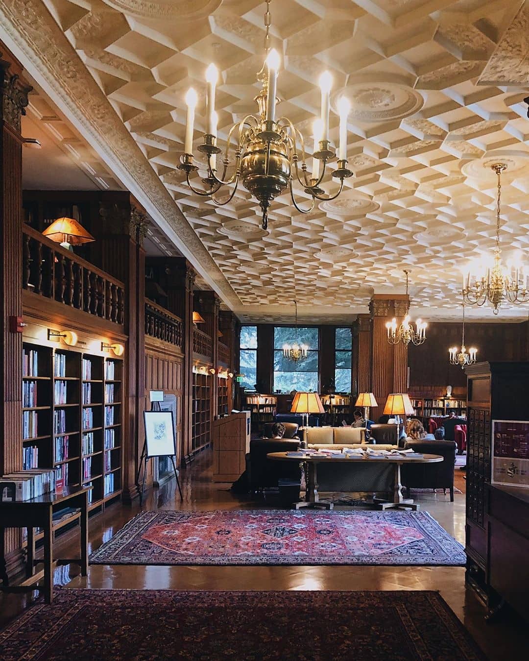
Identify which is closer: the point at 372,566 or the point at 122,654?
the point at 122,654

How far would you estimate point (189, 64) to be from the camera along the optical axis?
198 inches

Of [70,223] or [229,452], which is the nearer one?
[70,223]

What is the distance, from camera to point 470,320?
68.8 feet

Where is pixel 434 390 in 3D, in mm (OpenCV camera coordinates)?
(6048, 2141, 21219)

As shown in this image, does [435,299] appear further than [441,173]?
Yes

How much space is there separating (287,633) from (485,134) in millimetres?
5122

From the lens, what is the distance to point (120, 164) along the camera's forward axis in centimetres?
723

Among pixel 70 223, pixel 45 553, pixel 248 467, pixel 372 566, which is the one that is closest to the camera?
pixel 45 553

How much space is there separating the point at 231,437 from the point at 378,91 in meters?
6.45

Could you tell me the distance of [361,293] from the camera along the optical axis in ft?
55.5

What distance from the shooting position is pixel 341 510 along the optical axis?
8094 mm

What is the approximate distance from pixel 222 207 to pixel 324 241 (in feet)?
8.97

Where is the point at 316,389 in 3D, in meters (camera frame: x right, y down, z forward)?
(2.11, 2.40, 24.38)

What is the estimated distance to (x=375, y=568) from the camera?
541cm

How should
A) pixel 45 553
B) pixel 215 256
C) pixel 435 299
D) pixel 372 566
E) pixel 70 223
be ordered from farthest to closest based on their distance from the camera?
pixel 435 299 > pixel 215 256 > pixel 70 223 > pixel 372 566 > pixel 45 553

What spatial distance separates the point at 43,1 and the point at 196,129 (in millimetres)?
2176

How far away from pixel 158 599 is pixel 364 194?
19.5 ft

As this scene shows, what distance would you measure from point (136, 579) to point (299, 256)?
330 inches

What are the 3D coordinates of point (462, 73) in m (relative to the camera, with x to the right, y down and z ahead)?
(1.66, -2.16, 5.01)

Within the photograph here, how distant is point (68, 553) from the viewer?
5645 millimetres

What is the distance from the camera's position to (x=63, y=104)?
18.5 feet

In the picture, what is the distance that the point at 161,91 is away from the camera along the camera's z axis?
5430 mm
